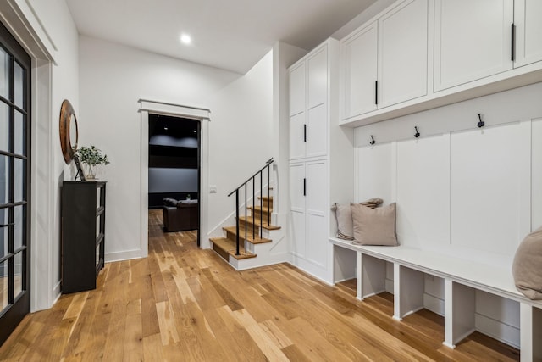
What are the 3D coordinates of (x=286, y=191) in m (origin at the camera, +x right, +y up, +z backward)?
(0.22, -0.14, -3.53)

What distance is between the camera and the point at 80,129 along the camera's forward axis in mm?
3438

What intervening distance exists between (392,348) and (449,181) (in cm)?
139

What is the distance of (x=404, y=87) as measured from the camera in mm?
2234

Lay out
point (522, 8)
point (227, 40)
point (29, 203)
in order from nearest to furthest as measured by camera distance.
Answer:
point (522, 8) → point (29, 203) → point (227, 40)

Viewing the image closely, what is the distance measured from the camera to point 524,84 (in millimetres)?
1701

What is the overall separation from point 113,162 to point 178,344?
9.26ft

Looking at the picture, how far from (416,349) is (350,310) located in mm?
588

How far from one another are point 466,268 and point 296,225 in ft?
6.20

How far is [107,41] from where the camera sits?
11.7 ft

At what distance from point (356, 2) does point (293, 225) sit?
2.73 m

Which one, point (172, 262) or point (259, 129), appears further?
point (259, 129)

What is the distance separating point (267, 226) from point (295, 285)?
37.9 inches

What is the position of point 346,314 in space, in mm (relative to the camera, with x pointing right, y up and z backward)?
(656, -1150, -2178)

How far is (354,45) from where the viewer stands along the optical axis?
273 cm

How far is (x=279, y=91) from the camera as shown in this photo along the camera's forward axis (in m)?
3.51

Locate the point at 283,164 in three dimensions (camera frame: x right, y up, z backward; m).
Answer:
(0.17, 0.23, -3.49)

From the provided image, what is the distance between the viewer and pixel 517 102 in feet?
5.76

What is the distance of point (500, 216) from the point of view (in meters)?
1.83

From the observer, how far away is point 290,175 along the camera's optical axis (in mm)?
3500

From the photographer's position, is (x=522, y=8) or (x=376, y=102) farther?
(x=376, y=102)

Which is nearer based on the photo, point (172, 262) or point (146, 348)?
point (146, 348)

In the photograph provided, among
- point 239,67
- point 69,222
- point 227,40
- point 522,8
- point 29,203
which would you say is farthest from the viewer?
point 239,67
